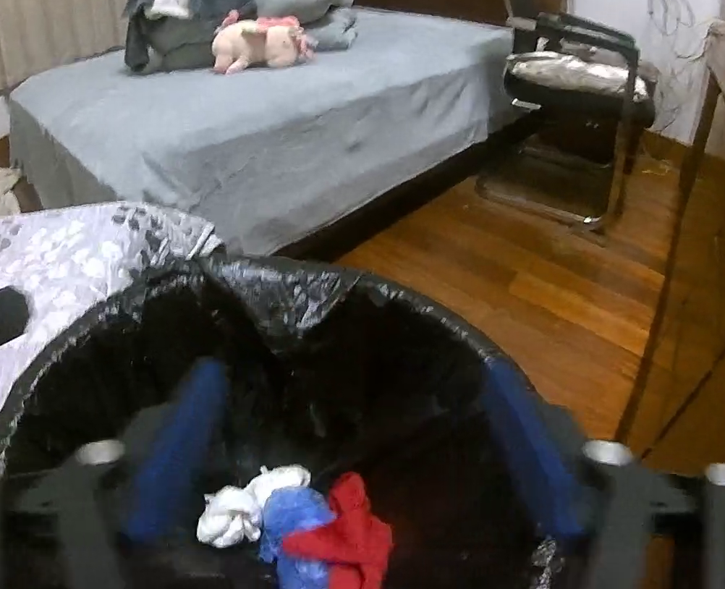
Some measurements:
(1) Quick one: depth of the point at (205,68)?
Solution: 124.2 cm
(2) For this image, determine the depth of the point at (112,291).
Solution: 36.5 cm
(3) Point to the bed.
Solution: (280,119)
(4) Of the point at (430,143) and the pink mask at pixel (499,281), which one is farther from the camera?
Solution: not in frame
